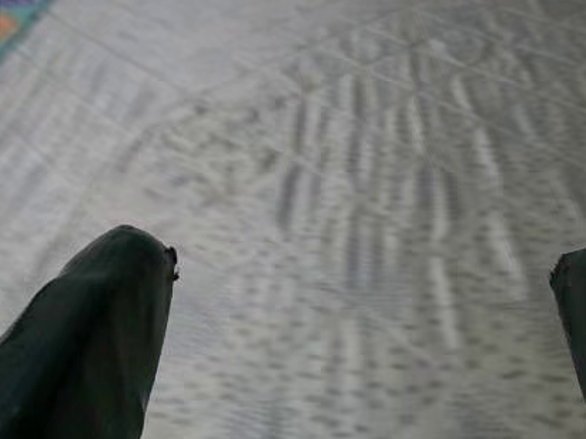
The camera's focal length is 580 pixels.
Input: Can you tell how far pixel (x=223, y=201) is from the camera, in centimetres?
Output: 59.5 centimetres
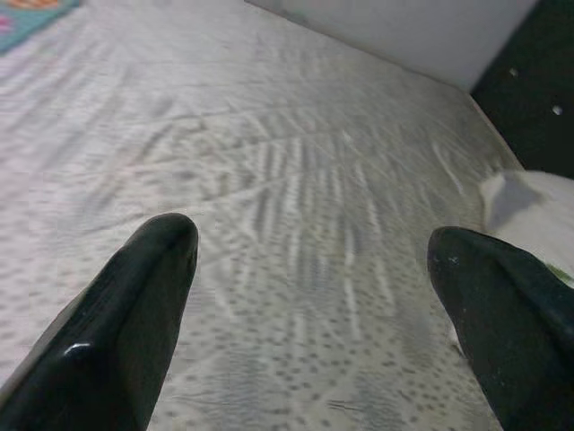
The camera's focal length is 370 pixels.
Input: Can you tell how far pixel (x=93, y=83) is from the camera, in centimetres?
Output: 62.3 centimetres
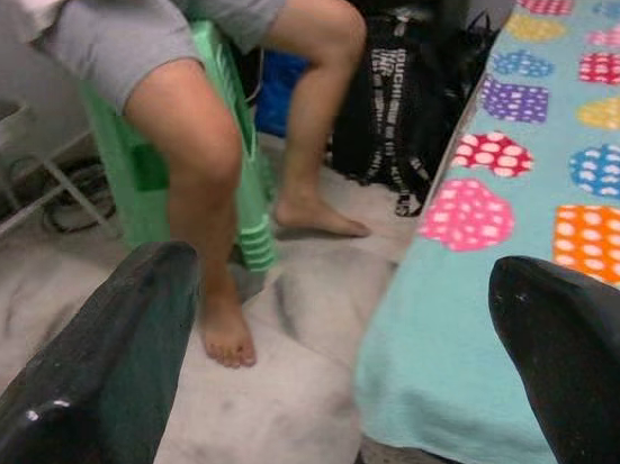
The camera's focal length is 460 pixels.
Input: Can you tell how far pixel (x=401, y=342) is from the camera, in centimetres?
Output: 42.3 centimetres
